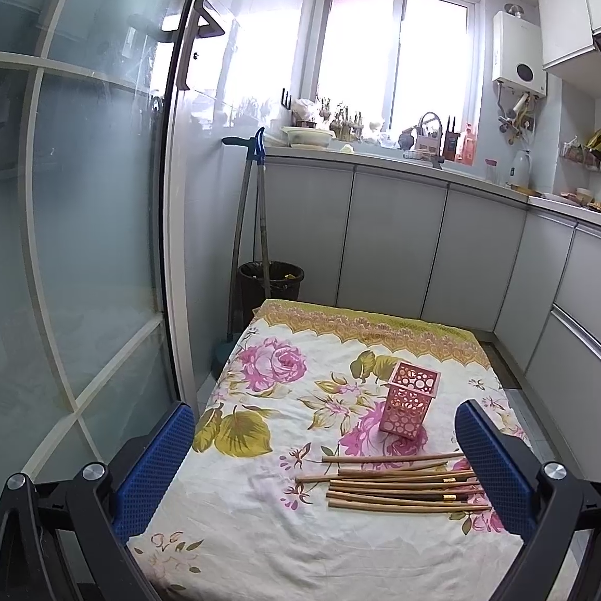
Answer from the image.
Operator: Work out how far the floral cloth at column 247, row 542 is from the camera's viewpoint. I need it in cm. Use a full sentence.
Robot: The z-distance from the camera to the floral cloth at column 247, row 542 is 29.6 cm.
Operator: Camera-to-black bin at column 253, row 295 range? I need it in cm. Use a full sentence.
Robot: From the lens, the black bin at column 253, row 295 is about 115.9 cm away.
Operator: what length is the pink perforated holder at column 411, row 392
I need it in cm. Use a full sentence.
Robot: At its longest, the pink perforated holder at column 411, row 392 measures roughly 11.9 cm.
